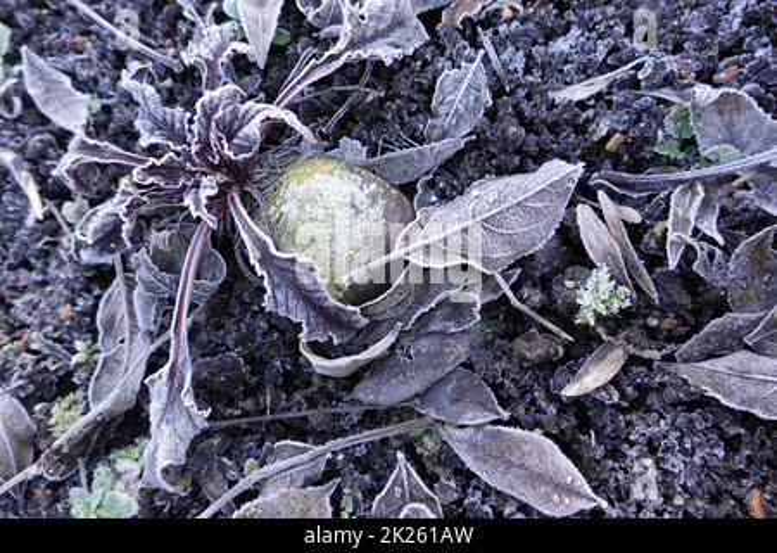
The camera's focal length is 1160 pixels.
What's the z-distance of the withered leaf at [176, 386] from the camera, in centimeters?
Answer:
55 centimeters
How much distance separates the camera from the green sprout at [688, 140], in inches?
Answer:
22 inches
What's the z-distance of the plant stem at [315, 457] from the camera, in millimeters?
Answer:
547 millimeters
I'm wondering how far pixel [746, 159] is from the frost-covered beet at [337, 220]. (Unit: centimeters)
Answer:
20 centimeters
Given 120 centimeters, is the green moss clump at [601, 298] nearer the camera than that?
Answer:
yes
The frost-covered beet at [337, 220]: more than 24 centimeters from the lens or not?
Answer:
yes
